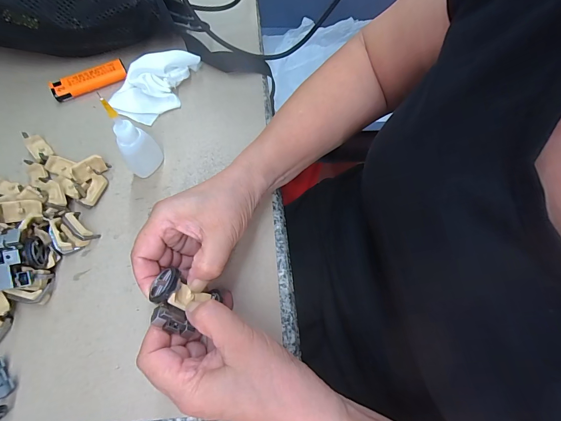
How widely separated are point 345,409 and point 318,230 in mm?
208

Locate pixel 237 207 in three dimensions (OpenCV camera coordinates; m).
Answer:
(-0.033, -0.003, 0.244)

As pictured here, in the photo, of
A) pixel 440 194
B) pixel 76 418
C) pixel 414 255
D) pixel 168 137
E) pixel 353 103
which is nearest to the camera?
pixel 440 194

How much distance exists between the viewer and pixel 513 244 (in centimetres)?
15.4

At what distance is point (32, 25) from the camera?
321 mm

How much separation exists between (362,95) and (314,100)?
0.05 m

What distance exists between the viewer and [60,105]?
1.141ft

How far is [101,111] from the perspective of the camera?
1.140ft

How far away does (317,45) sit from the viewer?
75.5 centimetres

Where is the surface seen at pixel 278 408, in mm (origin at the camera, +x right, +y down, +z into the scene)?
(-1, 119, 190)

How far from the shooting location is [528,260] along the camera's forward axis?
14.9 centimetres

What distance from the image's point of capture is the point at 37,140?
323 millimetres

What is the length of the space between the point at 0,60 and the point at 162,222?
0.33 metres

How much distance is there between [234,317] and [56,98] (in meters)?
0.32

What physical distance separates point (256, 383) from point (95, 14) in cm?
38.3

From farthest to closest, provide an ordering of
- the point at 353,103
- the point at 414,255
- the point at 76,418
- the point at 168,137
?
the point at 168,137, the point at 353,103, the point at 76,418, the point at 414,255

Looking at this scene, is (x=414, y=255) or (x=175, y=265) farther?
(x=175, y=265)

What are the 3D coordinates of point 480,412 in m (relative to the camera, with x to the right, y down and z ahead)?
(0.106, 0.106, 0.167)

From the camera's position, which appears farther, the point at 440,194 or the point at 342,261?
the point at 342,261

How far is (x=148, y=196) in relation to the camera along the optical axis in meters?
0.31

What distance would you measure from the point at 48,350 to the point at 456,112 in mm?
340

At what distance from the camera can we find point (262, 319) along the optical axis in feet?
0.89

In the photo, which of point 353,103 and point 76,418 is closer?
point 76,418
